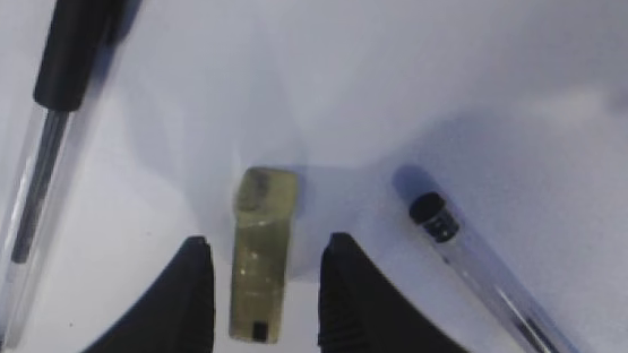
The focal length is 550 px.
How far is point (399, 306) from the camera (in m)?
0.09
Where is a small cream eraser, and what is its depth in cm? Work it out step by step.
Location: (264, 258)
Edges: (247, 341), (270, 167)
Span in pixels = √((270 − 247)² + (341 − 167)²) = 176 px
Actual span ≈ 3.8 cm
Distance from the camera = focal length × actual span ÷ span in pixels = 550 × 3.8 ÷ 176 = 11.9 cm
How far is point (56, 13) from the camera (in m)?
0.11
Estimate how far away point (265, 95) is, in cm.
12.2
